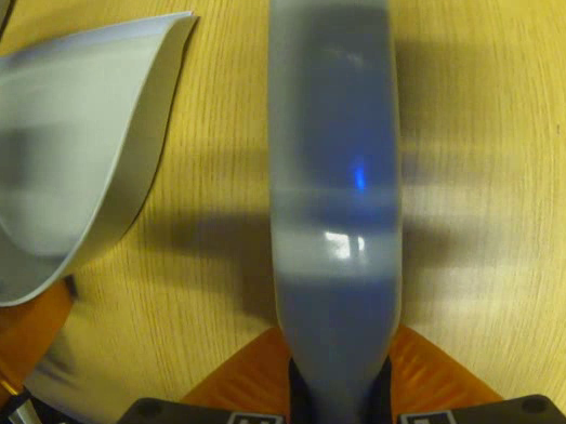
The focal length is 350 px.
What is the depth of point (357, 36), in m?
0.088
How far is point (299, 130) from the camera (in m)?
0.090
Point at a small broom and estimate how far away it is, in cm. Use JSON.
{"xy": [334, 159], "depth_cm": 8.9}
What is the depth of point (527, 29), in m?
0.135
